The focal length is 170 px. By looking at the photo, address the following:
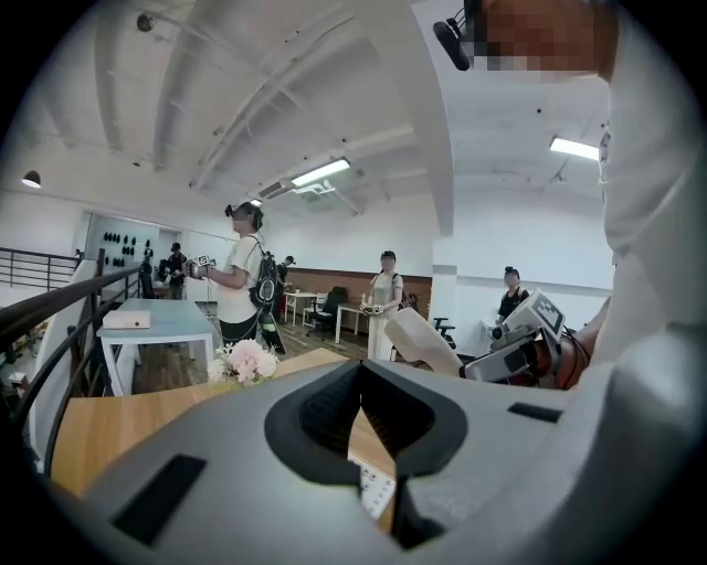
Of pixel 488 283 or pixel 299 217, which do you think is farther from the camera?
pixel 299 217

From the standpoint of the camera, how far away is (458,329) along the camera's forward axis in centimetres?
263.7

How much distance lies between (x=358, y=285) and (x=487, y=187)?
3.273m

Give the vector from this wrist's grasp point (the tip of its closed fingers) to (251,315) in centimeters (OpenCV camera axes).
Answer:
(-75.6, 20.8, 94.2)

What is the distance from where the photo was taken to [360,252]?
3695mm

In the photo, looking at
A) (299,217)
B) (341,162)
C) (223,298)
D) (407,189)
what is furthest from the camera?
(299,217)

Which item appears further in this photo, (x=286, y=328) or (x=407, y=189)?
(x=286, y=328)

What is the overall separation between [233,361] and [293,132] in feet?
10.602

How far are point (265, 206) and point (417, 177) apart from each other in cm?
426.6

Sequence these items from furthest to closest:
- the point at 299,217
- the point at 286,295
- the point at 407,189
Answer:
the point at 299,217
the point at 286,295
the point at 407,189

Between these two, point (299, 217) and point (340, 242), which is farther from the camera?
point (299, 217)

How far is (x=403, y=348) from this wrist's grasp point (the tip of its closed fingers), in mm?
93

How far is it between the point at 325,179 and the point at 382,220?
1445mm

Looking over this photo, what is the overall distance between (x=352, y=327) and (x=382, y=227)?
2336mm

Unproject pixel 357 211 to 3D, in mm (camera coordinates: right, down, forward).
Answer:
(12, -1522, 3614)

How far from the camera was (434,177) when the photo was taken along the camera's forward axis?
121.2 cm

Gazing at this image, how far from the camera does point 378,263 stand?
11.445 ft

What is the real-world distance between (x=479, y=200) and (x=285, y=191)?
3664 millimetres

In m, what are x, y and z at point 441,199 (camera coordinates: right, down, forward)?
(0.881, -0.828, 1.535)

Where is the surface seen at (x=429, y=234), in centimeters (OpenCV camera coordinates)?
(138.5, -84.2, 298.9)

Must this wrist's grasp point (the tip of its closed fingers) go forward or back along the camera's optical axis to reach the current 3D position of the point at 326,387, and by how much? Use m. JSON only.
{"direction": "back", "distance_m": 0.033}

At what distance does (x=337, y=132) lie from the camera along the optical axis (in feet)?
6.845

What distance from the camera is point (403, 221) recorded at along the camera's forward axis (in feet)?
10.581

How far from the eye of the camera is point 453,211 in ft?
5.664

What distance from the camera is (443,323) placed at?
8.604ft

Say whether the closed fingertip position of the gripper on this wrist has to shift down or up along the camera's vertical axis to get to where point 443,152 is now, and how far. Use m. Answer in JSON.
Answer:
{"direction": "up", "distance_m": 0.934}

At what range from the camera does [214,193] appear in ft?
12.725
